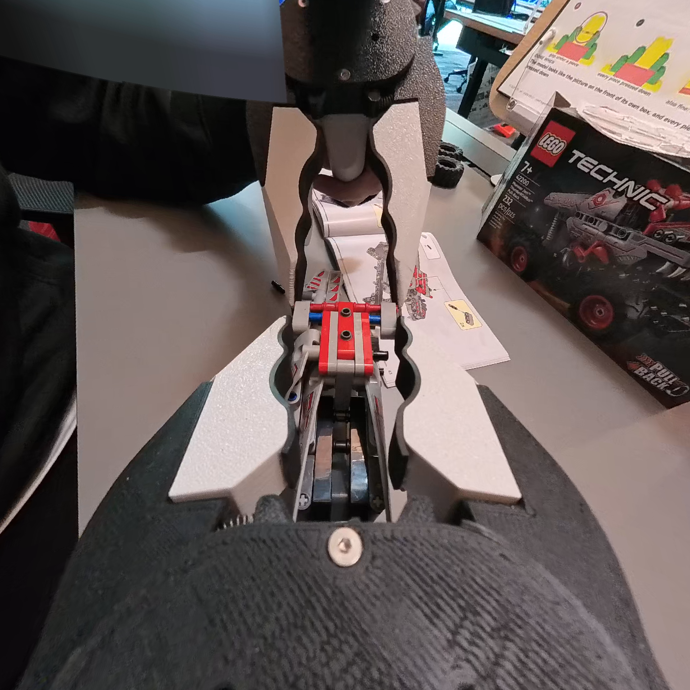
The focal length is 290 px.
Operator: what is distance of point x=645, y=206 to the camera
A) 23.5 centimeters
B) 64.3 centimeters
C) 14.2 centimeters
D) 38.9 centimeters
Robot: A
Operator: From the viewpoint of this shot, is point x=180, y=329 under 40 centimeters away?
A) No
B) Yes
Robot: B
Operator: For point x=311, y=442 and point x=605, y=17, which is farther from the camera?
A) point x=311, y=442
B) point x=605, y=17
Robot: B
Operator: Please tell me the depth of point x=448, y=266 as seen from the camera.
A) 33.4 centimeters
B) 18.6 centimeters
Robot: A
